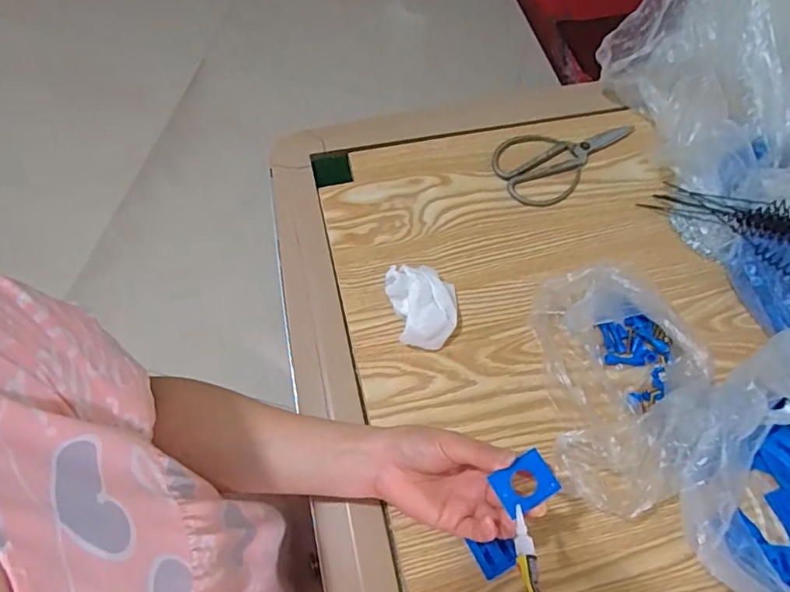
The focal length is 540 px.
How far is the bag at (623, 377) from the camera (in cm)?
48.1
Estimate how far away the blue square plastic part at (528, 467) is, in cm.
37.0
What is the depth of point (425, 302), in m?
0.482
